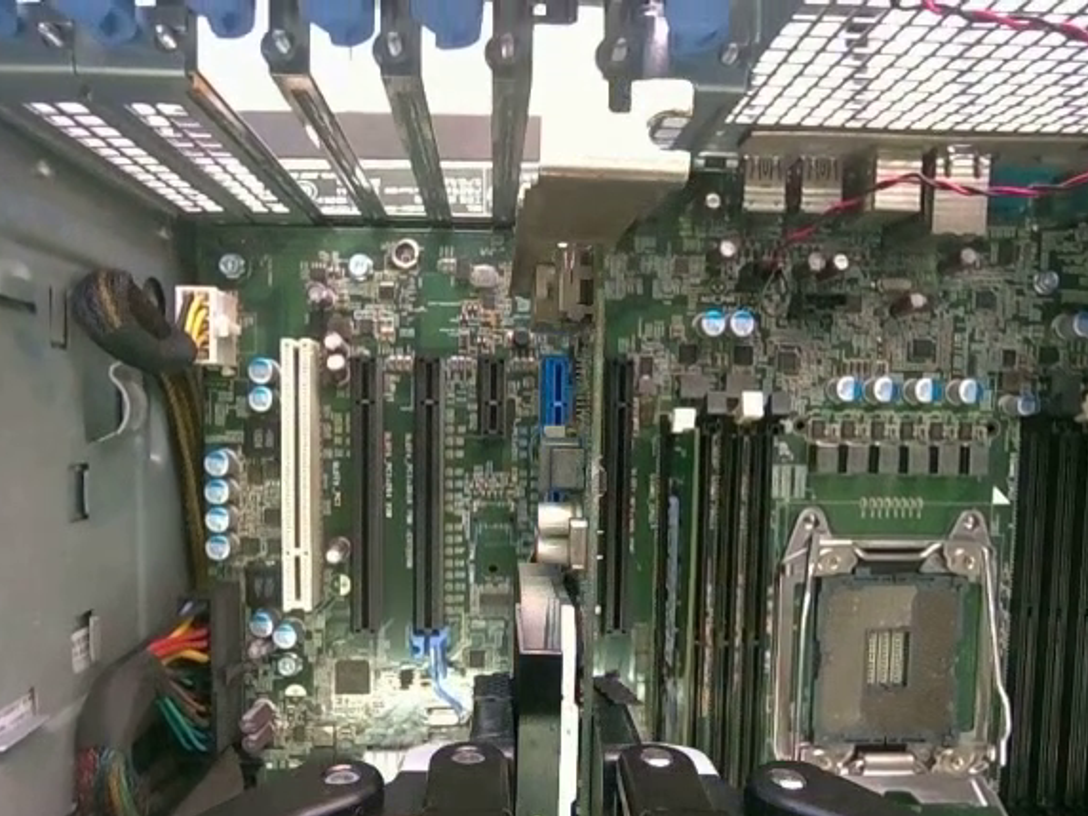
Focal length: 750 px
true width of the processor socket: 7.8 cm
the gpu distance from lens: 13.1 cm
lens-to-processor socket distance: 25.5 cm
